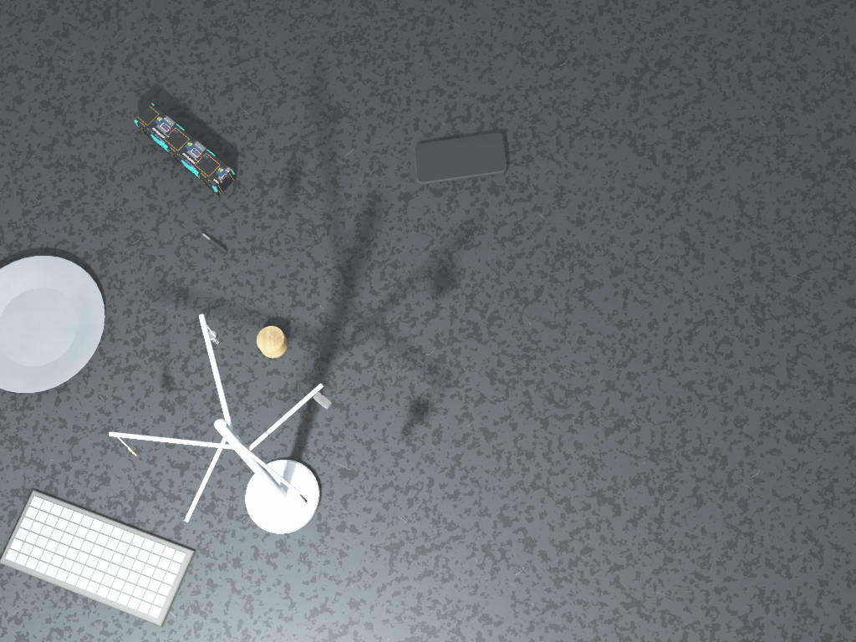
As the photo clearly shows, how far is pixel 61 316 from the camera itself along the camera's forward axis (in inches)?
132.95

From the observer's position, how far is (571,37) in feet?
11.191

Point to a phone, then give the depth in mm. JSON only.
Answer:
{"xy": [461, 158], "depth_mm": 3355}

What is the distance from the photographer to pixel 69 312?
11.080 feet

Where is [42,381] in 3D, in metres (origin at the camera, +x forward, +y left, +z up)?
(3.328, 0.648, -0.102)

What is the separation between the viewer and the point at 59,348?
335.7 centimetres

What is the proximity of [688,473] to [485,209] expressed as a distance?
0.570m

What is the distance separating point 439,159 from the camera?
3.361 m

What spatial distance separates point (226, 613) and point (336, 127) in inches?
33.83

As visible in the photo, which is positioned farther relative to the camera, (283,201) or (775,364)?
(283,201)

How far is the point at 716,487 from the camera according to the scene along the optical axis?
10.159 feet

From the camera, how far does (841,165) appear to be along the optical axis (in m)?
3.250

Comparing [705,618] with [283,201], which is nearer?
[705,618]

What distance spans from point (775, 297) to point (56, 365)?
1.201m

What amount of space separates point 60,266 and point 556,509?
0.958 m

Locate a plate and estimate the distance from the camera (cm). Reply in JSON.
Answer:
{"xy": [46, 323], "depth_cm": 337.7}

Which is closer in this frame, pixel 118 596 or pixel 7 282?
pixel 118 596

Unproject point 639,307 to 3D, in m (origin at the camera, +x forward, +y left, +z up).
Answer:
(3.221, -0.343, 0.022)

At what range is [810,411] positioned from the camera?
10.219 ft
